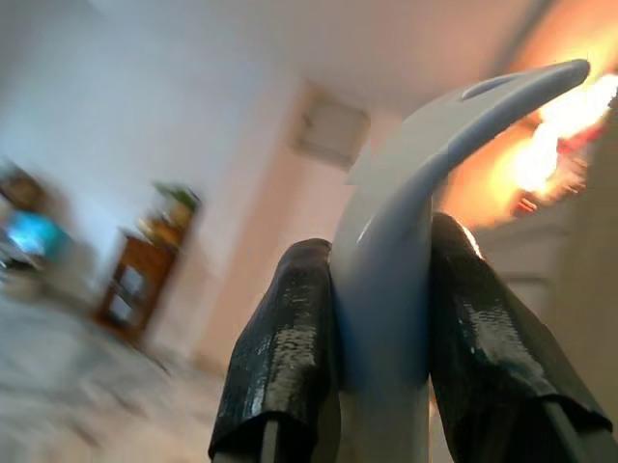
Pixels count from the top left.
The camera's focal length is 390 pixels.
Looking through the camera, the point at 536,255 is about 33 inches away.
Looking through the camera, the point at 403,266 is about 3 inches away.
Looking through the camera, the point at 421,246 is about 3 inches away.
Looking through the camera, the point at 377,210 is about 3 inches away.
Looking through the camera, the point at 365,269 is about 3 inches away.
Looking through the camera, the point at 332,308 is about 3 inches away.
